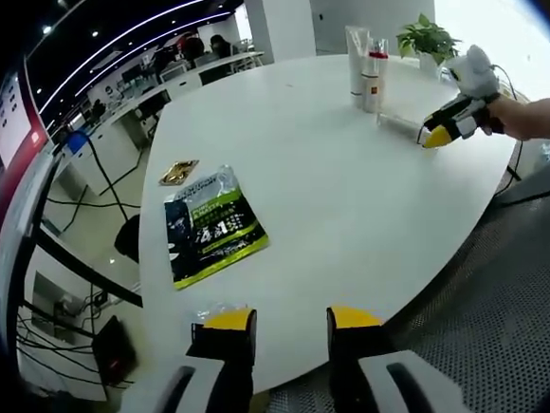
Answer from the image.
Where in the image do you see the small gold packet, and how far from the camera (in centimeters)? Write none for anything that's not in the picture.
column 176, row 172, 32.7 cm
Okay, how far behind the green-and-black pouch at column 209, row 226 does the surface at column 156, row 150 sit? Write none for anything that's not in the picture.
20.7 cm
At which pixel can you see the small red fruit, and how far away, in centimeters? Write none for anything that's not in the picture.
none
Locate the round white table and estimate the distance from the camera (centimeters). Write none for anything that's not in the picture.
column 356, row 196, 21.4 cm
